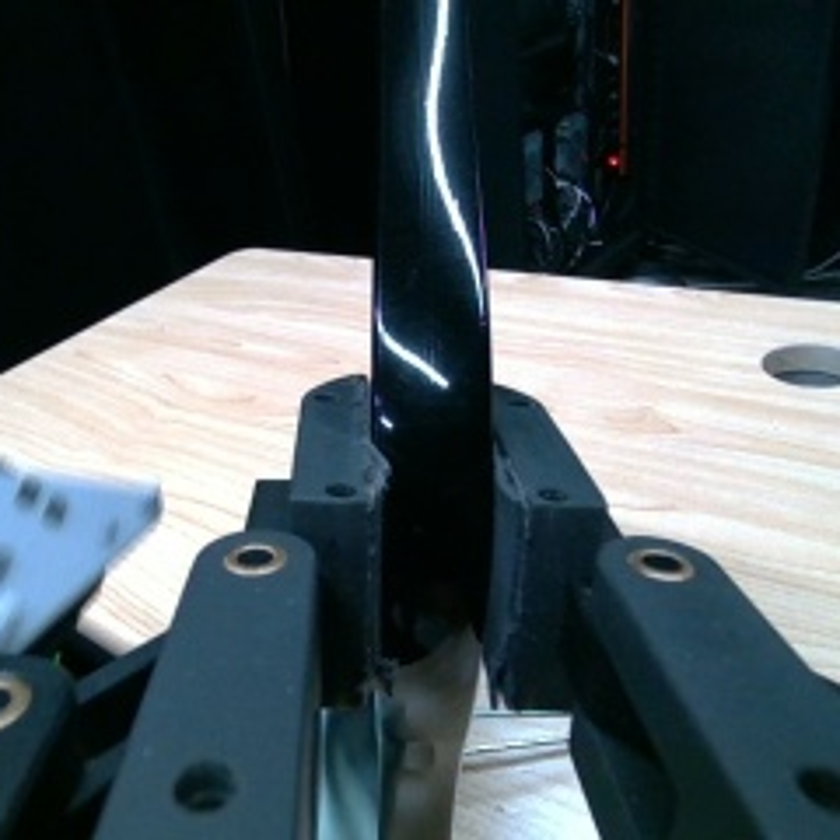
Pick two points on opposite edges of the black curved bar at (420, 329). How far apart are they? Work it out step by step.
Actual size ≈ 1.4 cm
Opposite edges: (373, 331), (488, 328)
Apparent size = √((488 - 373)² + (331 - 328)²) = 115 px
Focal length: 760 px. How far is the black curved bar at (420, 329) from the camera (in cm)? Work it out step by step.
Distance = focal length × actual size / apparent size = 760 × 1.4 / 115 = 9.3 cm
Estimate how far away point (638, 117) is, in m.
2.00
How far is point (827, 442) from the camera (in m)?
0.36
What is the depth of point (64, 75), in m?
1.21
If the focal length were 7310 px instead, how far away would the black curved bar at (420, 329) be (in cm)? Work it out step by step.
Distance = focal length × actual size / apparent size = 7310 × 1.4 / 115 = 89.0 cm
